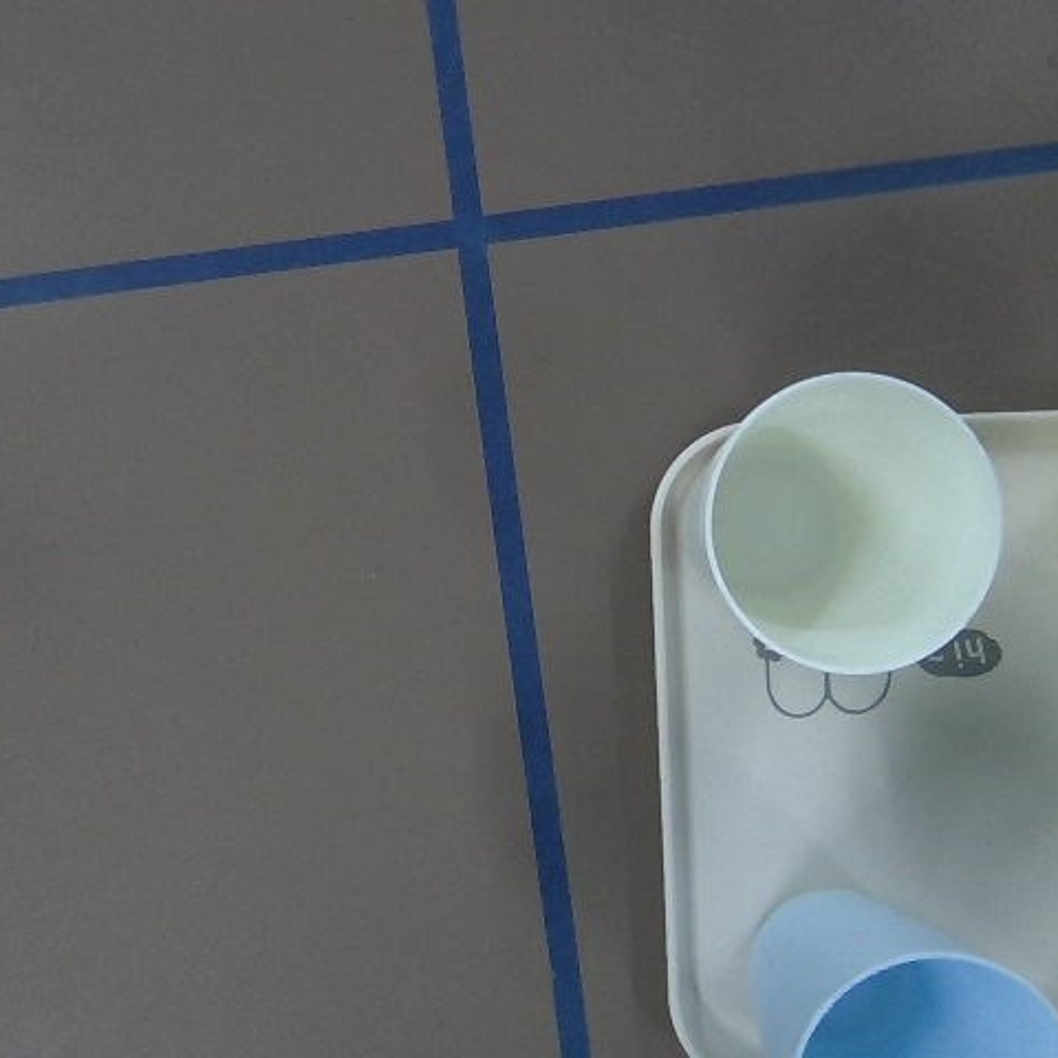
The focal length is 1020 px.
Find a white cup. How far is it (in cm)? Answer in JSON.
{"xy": [854, 516], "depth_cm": 33.7}
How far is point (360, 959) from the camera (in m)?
0.349
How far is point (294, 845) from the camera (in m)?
0.349
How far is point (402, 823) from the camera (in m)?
0.349
